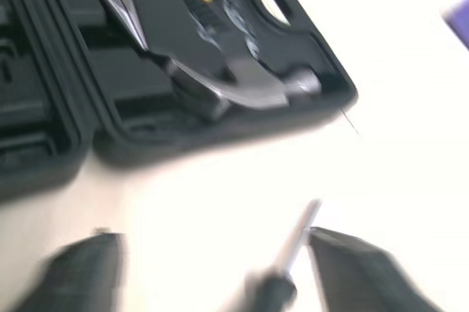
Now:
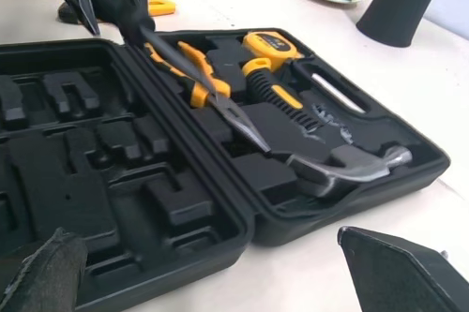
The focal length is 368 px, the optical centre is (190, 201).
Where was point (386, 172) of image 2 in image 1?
[284, 101]
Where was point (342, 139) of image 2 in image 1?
[247, 50]
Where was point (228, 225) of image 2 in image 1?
[64, 137]
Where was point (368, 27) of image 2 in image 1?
out of view
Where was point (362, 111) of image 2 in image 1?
[283, 20]
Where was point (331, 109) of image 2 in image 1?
[245, 9]
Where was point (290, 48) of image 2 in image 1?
out of view
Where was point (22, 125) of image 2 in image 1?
out of view
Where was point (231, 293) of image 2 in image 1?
[50, 221]
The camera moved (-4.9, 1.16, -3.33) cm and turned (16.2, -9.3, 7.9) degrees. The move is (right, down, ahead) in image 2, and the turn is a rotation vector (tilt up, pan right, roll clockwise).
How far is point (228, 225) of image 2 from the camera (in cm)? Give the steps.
Same point in image 1: (64, 137)
Lens distortion: small
Without the rotation = (64, 137) rotated by (-16.2, 9.3, -7.9) degrees = (128, 255)
Shift in x = 128 - 228 = -100 px
Pixels from centre = 128 - 190 = -62 px
Depth = (focal length * move right - pixels from centre * move ahead) / shift = (368 * (-4.9) - (-62) * (-3.33)) / (-100) = (-1803.2 - 206.46) / (-100) = -2009.66 / (-100) = 20.1 cm
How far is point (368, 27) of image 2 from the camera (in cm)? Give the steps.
Same point in image 1: out of view, so can't triangulate
Depth by eye ≈ 50.7 cm
